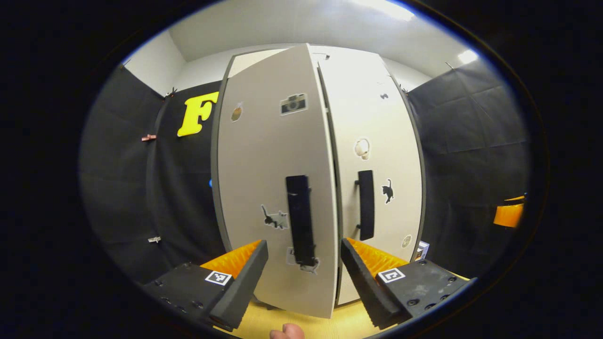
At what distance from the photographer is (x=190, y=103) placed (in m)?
0.690

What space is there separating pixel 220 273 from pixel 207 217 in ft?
2.567

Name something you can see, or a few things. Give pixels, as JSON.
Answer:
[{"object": "black handle", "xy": [300, 219]}, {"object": "black cat sticker", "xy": [274, 218]}]

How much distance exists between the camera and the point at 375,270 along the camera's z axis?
0.251ft

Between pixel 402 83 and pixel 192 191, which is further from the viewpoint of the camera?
pixel 402 83

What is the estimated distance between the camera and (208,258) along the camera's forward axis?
0.641 meters

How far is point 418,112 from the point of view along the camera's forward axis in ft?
2.685

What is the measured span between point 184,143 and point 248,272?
2.963ft

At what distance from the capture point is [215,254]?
656 millimetres

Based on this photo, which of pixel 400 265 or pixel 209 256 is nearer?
pixel 400 265

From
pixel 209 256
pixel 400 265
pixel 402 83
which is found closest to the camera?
pixel 400 265

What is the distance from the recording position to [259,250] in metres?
0.125

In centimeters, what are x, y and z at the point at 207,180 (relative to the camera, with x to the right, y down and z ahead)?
(-50.0, 5.1, 68.7)

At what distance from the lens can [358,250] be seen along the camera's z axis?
0.376 ft

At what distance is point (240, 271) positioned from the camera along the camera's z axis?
8.2 cm

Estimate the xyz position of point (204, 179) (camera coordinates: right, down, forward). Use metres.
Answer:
(-0.515, 0.048, 0.684)

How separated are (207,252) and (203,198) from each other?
383mm

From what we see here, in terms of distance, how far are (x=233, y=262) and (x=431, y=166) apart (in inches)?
46.47
